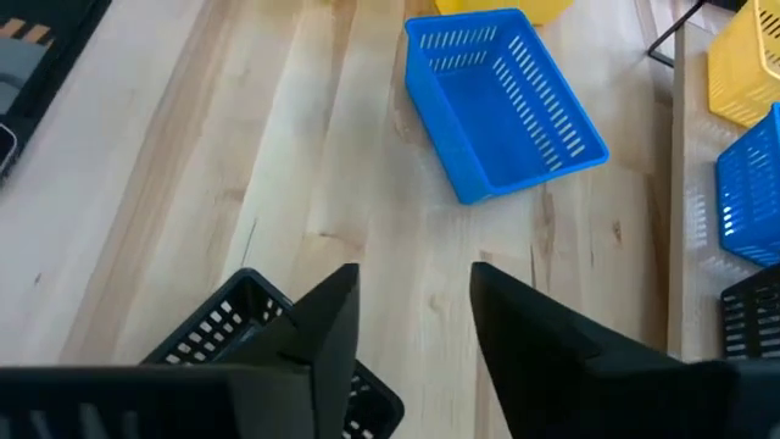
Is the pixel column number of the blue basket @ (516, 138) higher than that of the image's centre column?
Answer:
yes
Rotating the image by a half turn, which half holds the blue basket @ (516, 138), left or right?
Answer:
left
